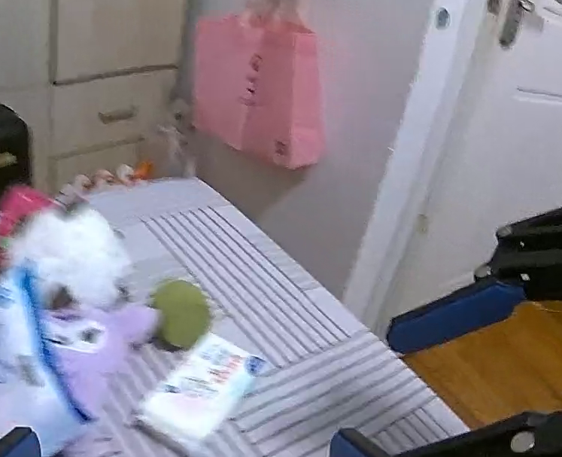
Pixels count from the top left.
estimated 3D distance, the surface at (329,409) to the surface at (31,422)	7.5in
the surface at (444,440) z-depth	6.2in
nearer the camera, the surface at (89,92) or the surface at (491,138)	The surface at (491,138)
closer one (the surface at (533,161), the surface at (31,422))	The surface at (31,422)
